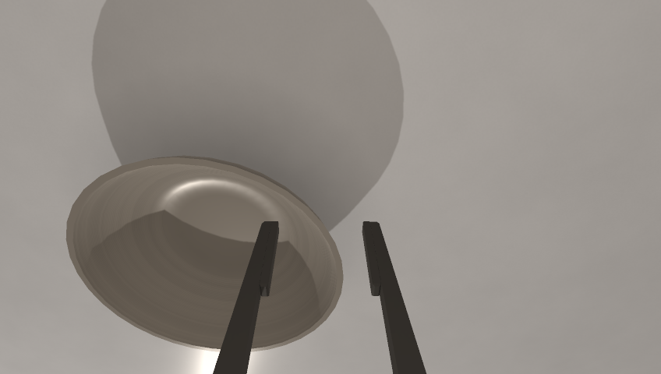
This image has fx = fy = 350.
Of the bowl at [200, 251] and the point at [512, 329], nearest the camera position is the bowl at [200, 251].
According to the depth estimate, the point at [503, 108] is 15.8 cm from the camera.
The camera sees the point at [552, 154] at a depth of 17.0 cm.
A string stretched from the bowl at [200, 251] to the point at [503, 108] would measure 17.7 cm.
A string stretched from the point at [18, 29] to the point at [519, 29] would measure 20.4 cm.
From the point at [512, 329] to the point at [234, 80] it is 24.1 cm.
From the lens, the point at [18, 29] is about 14.5 cm away.
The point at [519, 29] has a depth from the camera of 14.0 cm.
